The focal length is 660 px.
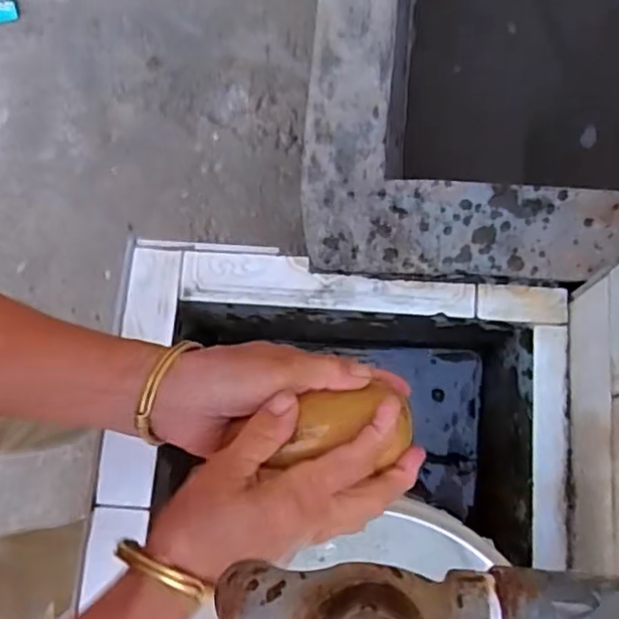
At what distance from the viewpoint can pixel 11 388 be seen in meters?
0.338

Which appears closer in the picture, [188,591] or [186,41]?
[188,591]

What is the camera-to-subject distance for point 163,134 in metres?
1.242

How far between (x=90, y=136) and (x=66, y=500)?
664 mm

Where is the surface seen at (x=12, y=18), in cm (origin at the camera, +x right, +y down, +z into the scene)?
(-57.0, -56.3, 131.3)

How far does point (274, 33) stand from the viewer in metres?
1.275

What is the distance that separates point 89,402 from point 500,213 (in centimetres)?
39.1

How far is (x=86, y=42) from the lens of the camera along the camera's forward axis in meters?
1.280

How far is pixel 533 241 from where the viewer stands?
0.572 m

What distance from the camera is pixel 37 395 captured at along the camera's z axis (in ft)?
1.123

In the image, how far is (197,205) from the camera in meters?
1.267

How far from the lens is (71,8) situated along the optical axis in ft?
4.281

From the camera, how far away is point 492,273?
0.577 m

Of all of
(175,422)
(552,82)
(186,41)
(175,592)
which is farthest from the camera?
(186,41)

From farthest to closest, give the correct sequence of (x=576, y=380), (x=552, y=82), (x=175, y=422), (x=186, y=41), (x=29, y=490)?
(x=186, y=41)
(x=29, y=490)
(x=552, y=82)
(x=576, y=380)
(x=175, y=422)

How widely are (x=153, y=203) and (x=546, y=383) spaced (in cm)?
89.8

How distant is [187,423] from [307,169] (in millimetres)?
309

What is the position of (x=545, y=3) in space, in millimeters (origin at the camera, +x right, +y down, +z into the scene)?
(292, -379, 788)

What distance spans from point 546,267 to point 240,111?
826 mm

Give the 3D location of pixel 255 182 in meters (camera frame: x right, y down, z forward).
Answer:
(-0.099, -0.239, 1.241)

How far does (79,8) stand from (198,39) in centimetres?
23.2

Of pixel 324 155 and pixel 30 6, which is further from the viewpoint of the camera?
pixel 30 6
